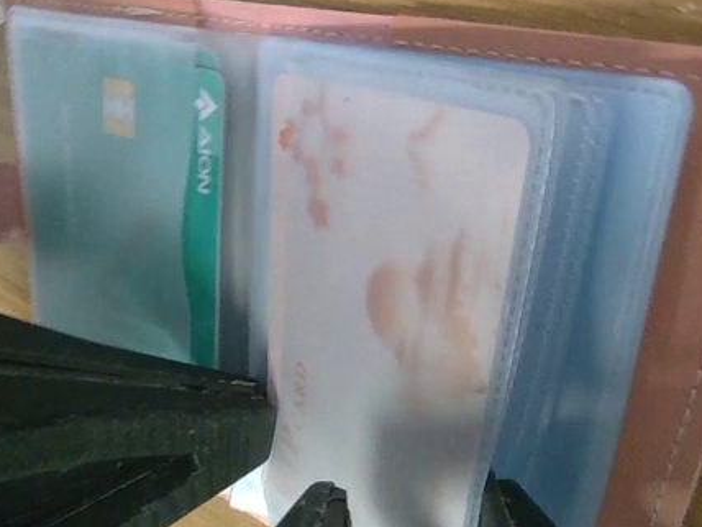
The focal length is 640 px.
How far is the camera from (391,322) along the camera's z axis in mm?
98

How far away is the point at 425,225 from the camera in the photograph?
0.09m

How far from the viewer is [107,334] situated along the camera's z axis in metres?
0.15

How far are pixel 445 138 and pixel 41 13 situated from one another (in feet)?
0.33

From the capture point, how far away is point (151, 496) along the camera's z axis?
0.12m

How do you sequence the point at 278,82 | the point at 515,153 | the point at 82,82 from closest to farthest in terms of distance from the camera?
the point at 515,153, the point at 278,82, the point at 82,82

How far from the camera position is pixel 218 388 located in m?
0.12

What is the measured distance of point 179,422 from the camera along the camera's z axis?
0.362 ft

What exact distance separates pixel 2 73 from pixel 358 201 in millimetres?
118

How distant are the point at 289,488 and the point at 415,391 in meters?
0.04

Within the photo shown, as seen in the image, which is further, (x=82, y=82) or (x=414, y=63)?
(x=82, y=82)

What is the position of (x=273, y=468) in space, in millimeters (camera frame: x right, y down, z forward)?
(-16, 42, 130)

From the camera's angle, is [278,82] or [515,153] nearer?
[515,153]

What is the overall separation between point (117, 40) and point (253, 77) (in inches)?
1.25

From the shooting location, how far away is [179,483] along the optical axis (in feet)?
0.39

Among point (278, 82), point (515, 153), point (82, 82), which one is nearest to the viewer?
point (515, 153)

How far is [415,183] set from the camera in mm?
89

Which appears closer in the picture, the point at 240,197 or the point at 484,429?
the point at 484,429

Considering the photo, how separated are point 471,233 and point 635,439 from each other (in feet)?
0.13

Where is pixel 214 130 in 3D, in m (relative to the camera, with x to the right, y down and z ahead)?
(-0.024, -0.023, 0.117)

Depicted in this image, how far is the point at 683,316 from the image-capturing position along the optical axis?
85 mm

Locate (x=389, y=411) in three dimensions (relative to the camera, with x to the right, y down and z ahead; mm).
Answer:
(6, 24, 101)

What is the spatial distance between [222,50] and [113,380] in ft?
0.19
